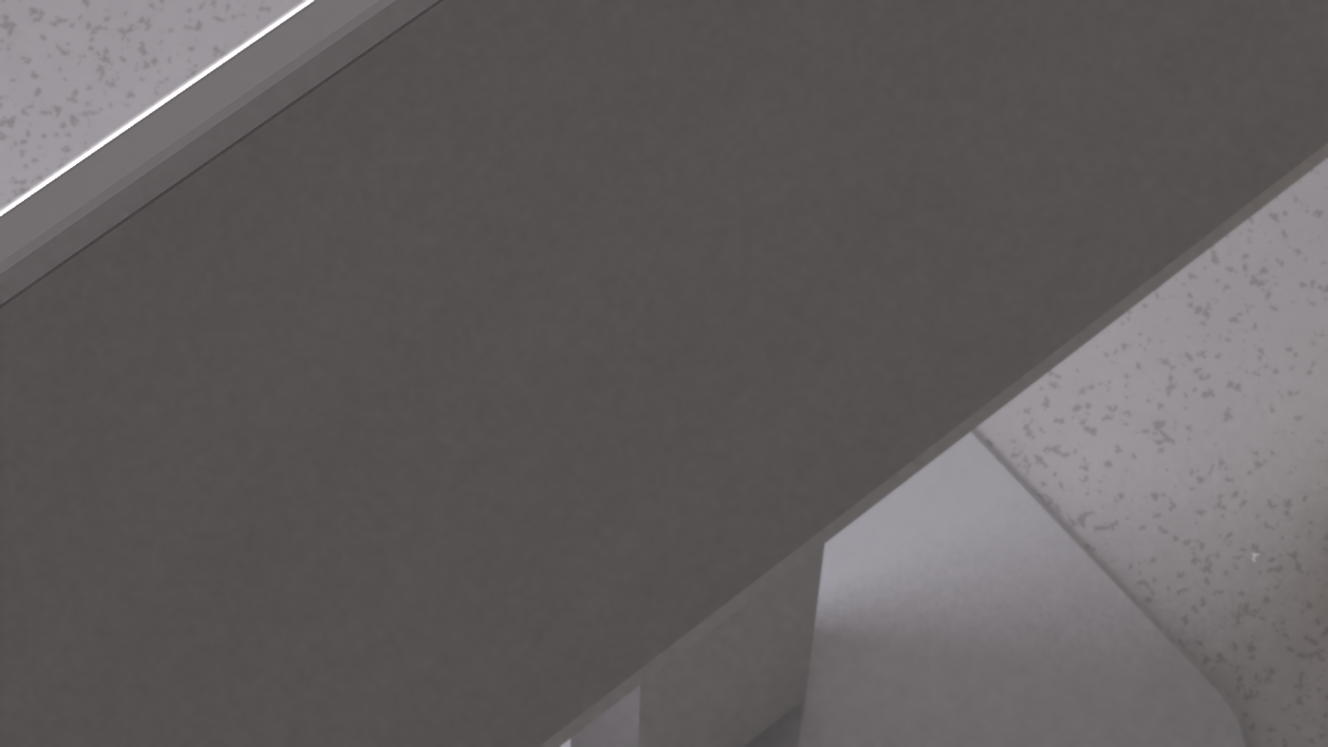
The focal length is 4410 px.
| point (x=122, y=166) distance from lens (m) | 0.625 |
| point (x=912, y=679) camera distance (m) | 1.099 |
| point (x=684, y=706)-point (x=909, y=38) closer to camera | point (x=909, y=38) |
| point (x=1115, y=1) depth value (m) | 0.845 |
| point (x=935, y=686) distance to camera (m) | 1.098 |
